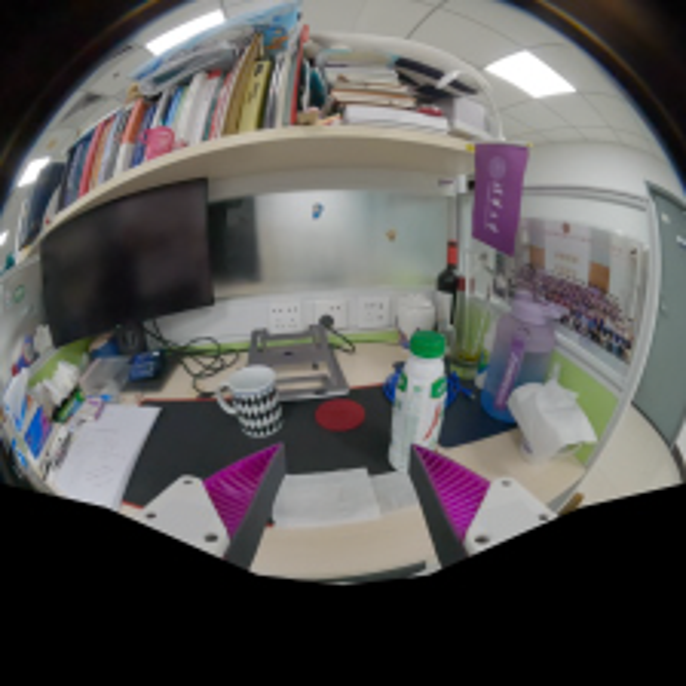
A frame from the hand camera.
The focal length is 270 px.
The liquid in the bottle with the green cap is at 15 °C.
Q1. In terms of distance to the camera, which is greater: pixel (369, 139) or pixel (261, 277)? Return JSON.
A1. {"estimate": "pixel (261, 277)"}

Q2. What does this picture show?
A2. It shows an office desk with a monitor, a mug, bottles, papers and a laptop stand, beneath a shelf full of books, with two gripper fingers in front.

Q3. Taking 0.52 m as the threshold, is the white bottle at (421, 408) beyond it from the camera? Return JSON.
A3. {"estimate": false}

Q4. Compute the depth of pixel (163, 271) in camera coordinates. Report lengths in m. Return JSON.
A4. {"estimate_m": 0.515}

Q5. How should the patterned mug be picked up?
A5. Grip it gently by the handle or around its body and keep it upright in case there is liquid inside.

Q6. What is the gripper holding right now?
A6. Nothing, it is empty.

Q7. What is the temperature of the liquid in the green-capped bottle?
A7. The liquid in the green-capped bottle is at 15 °C.

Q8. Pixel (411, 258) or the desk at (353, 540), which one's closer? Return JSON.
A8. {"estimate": "desk at (353, 540)"}

